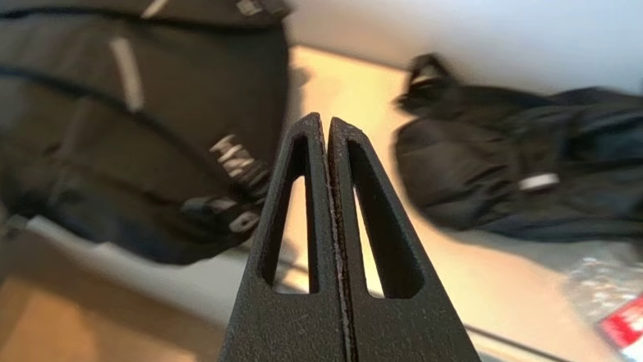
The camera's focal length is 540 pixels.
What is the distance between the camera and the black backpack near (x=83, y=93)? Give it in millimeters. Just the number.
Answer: 501
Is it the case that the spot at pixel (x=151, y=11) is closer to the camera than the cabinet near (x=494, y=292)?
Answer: Yes
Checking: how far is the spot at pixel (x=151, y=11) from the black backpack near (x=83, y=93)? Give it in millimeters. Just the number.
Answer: 121
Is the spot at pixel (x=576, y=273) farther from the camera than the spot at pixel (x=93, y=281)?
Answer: No
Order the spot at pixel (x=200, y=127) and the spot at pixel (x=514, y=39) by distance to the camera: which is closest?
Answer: spot at pixel (x=200, y=127)
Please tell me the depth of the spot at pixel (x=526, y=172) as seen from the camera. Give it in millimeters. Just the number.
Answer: 622
